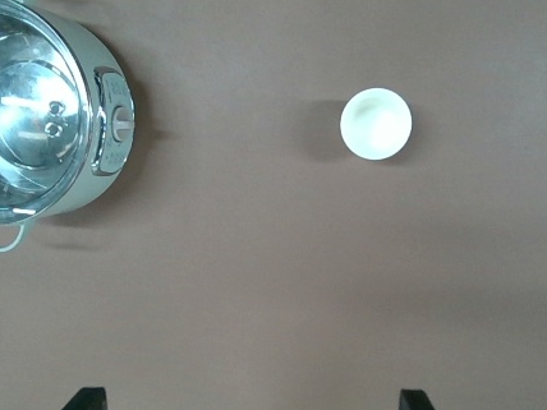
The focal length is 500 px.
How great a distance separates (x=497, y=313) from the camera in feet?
2.110

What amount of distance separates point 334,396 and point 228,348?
16.4 cm

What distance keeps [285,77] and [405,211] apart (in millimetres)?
229

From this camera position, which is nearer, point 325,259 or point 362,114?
point 362,114

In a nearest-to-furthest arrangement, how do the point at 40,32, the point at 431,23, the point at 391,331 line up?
the point at 40,32, the point at 431,23, the point at 391,331

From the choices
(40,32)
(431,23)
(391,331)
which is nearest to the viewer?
(40,32)

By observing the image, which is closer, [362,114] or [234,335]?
[362,114]

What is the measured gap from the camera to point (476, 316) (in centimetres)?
64.6

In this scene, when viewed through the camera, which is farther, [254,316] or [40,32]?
[254,316]

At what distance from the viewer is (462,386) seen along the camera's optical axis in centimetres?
66.1

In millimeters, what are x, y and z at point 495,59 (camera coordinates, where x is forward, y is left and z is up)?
(602, -269, 177)

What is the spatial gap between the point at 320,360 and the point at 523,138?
39.2cm

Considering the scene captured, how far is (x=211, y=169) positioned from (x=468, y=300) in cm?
38.1

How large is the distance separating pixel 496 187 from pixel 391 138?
173mm

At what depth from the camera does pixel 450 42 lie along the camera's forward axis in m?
0.604

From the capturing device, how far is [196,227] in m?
0.664

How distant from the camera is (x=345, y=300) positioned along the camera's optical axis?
0.659 m

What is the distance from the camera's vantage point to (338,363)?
67.2 centimetres

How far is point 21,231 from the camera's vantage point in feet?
1.856

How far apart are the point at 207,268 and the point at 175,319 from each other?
0.088 metres

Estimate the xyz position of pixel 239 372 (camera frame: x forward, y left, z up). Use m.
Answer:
(0.687, 0.048, -0.236)

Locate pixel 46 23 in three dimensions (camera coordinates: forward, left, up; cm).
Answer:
(51.1, 22.9, 18.3)

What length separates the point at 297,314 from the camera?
2.191 feet
